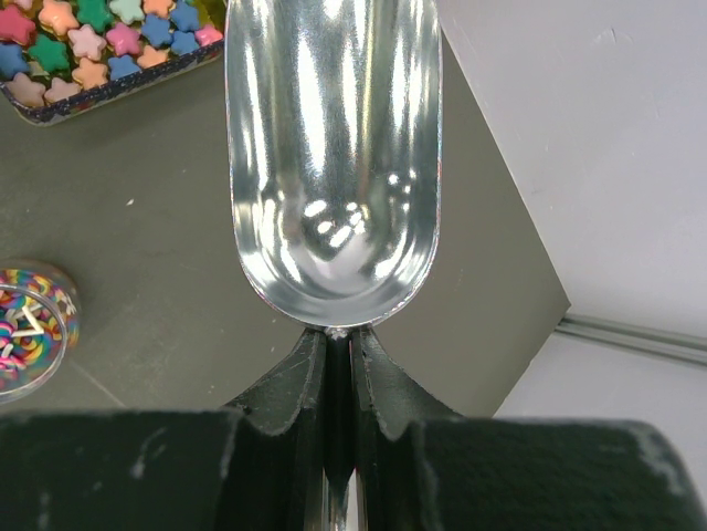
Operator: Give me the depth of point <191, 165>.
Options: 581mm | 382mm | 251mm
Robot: 382mm
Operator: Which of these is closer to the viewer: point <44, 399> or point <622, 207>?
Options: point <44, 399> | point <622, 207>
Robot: point <44, 399>
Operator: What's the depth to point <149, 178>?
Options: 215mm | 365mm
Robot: 365mm
